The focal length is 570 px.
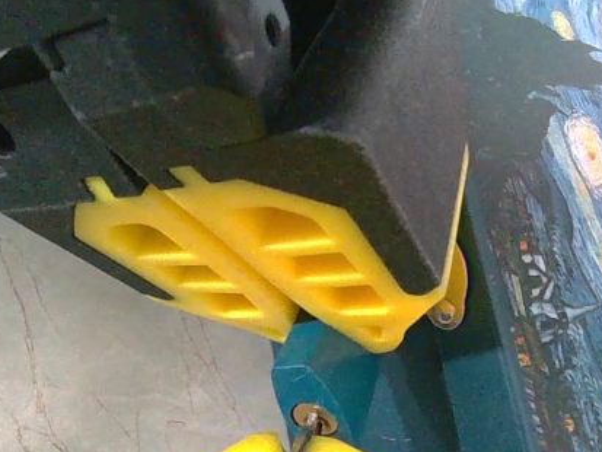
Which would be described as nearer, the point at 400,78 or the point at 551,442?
the point at 400,78

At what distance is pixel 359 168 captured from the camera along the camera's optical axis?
0.187 ft

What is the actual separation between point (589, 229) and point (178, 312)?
10.4cm

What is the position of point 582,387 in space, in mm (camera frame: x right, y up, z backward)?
(58, -33, -117)

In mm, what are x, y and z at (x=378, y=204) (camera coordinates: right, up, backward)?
(8, 2, -61)

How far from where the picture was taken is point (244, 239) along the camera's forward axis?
0.231 feet

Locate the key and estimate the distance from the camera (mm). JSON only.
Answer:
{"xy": [311, 423], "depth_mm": 98}

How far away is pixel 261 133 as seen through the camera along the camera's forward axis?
0.053 metres

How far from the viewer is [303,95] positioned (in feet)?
0.192

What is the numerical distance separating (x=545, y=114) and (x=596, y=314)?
0.163ft

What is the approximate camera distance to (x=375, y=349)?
0.326ft

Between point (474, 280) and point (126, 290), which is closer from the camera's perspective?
point (474, 280)

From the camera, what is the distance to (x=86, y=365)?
0.127 metres

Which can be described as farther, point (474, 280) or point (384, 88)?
point (474, 280)

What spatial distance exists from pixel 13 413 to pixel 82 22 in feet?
0.324

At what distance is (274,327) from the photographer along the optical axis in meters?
0.100

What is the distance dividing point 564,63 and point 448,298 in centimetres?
8.7

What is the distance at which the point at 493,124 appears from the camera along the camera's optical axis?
12.6cm
